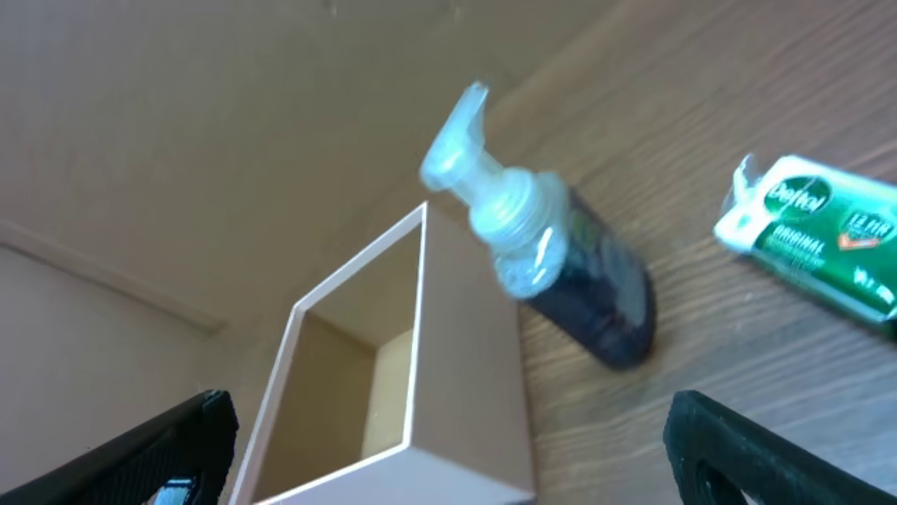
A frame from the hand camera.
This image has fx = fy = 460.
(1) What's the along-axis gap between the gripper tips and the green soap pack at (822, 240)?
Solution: 4.6 inches.
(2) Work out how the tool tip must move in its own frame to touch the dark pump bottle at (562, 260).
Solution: 2.3 inches to the right, 1.0 inches down and 5.2 inches forward.
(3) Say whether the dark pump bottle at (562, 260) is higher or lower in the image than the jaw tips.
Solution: Higher.
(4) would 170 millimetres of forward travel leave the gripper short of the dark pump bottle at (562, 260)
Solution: No.
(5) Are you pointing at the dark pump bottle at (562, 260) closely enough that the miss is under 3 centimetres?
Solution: No.
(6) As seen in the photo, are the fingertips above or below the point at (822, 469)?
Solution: Above.
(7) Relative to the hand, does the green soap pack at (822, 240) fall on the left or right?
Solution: Right.
